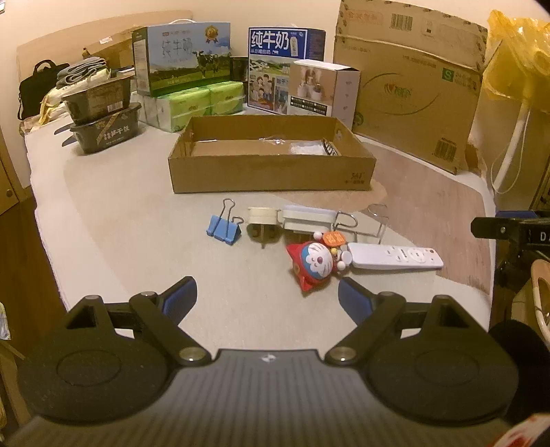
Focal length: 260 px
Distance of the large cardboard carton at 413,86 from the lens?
480 millimeters
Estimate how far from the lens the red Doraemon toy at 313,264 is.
249 millimeters
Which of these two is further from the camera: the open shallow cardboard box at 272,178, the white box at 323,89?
the white box
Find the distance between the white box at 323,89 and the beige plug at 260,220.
384 millimeters
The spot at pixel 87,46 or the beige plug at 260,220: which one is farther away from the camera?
the spot at pixel 87,46
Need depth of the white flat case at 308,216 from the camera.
286 millimeters
